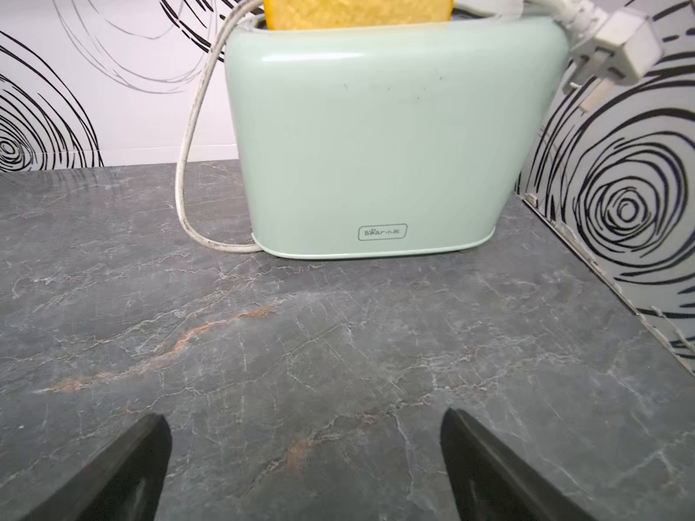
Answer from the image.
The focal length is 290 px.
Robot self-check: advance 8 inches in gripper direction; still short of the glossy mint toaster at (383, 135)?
no
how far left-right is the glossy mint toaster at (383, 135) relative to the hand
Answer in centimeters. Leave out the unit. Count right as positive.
+4.7
